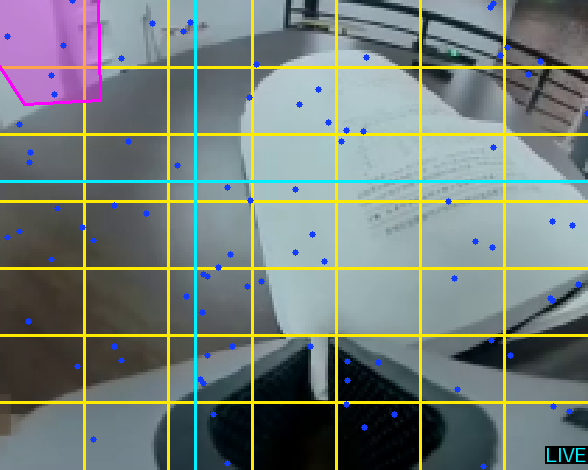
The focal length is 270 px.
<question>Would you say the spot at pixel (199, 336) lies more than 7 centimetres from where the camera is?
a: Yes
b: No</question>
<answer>a</answer>
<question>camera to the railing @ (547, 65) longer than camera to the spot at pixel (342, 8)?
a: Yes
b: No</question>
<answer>b</answer>
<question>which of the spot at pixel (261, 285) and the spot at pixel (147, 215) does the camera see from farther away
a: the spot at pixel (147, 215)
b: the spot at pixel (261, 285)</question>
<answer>a</answer>
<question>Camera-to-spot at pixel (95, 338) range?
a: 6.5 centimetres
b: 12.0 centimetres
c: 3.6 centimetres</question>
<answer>b</answer>
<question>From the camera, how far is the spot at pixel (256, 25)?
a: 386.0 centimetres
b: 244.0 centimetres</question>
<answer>a</answer>
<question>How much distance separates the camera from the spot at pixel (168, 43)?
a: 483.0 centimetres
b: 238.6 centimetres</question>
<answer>b</answer>
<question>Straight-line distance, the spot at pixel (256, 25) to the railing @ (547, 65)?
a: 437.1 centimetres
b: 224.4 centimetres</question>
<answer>a</answer>
